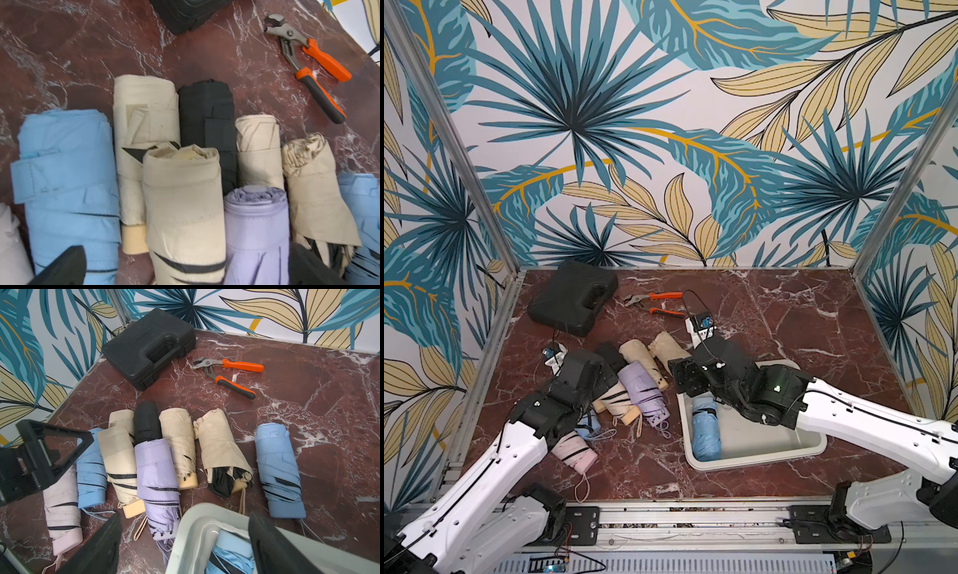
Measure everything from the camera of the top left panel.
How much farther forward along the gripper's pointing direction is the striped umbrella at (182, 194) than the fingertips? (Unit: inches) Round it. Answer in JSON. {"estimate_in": 2}
